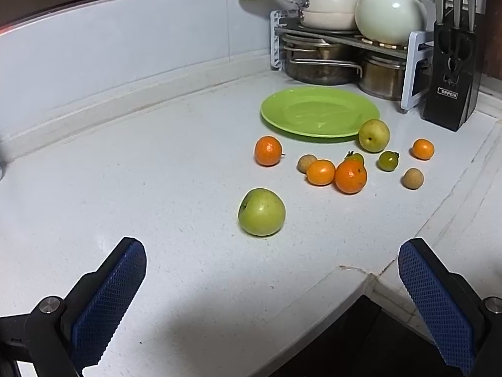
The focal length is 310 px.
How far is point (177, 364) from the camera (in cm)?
19.8
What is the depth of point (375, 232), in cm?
32.6
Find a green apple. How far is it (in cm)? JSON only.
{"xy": [261, 212], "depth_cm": 30.8}
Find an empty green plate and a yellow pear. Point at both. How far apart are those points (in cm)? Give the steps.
Empty green plate: at (316, 114), depth ≈ 58.4 cm
Yellow pear: at (374, 135), depth ≈ 44.7 cm
Gap in the image plane ≈ 8.5 cm
Depth gap = 58.4 - 44.7 = 13.7 cm
Straight-line distance = √(gap in the image plane² + depth gap²) = √(8.5² + 13.7²) = 16.1 cm
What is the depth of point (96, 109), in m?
0.565
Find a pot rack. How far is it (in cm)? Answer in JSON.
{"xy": [341, 34], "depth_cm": 65.8}
